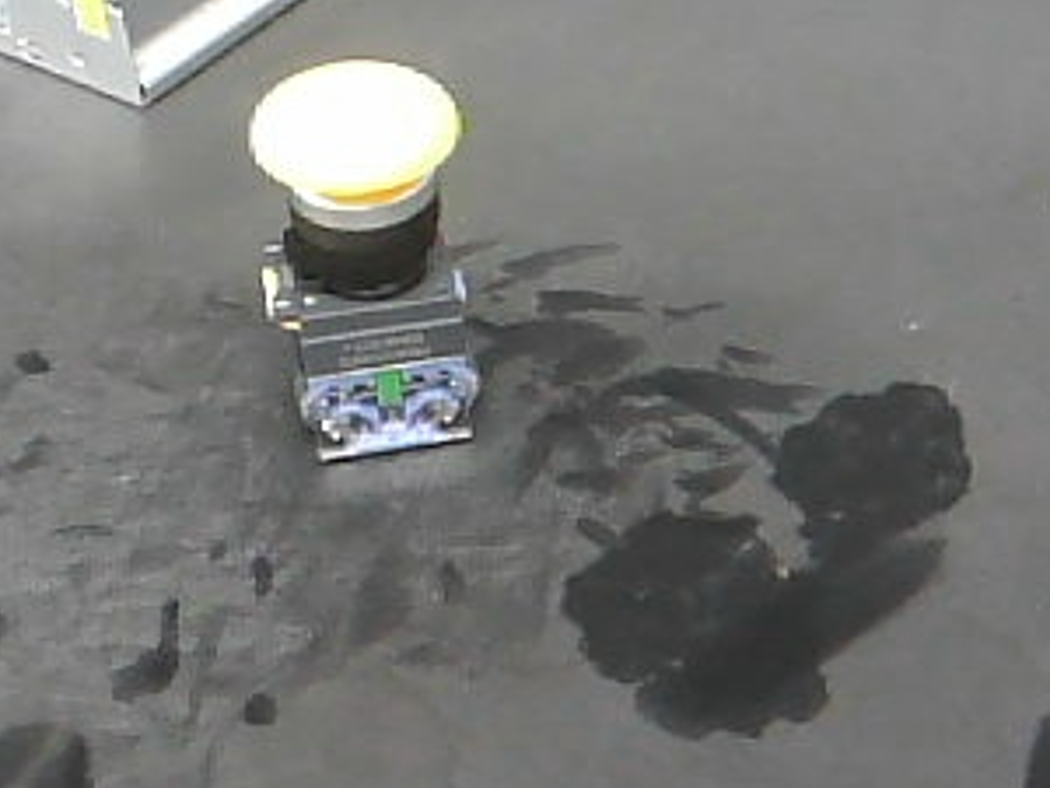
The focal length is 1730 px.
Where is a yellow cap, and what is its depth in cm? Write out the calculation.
Position in the image: (355, 134)
Endpoints: (250, 133), (460, 133)
Apparent span = 460 - 250 = 210 px
Actual span ≈ 3.9 cm
Depth = focal length · actual span / apparent span = 1730 · 3.9 / 210 = 32.1 cm
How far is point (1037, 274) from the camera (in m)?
0.406
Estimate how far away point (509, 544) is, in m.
0.345
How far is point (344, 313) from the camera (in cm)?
33.6
